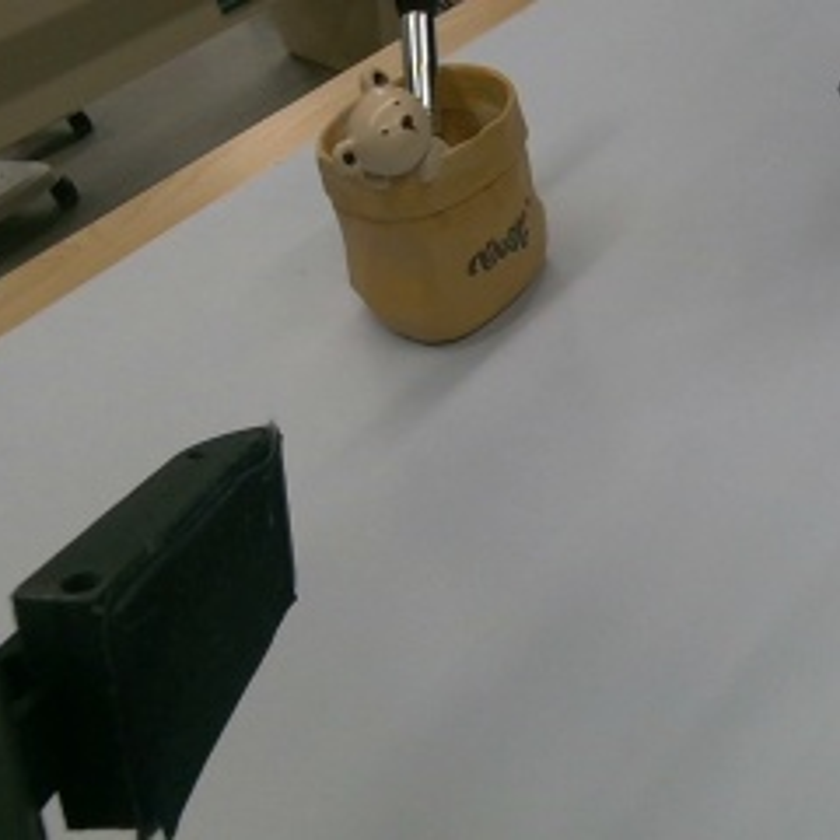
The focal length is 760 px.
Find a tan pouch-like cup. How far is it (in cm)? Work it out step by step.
Pixel: (446, 236)
Edges: (345, 233), (530, 180)
Span in the image = sqrt((530 - 345)^2 + (233 - 180)^2) = 192 px
True span: about 7.3 cm
Distance = focal length * true span / span in the image = 760 * 7.3 / 192 = 28.9 cm
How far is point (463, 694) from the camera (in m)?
0.218
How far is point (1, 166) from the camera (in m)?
1.652
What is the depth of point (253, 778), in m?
0.213
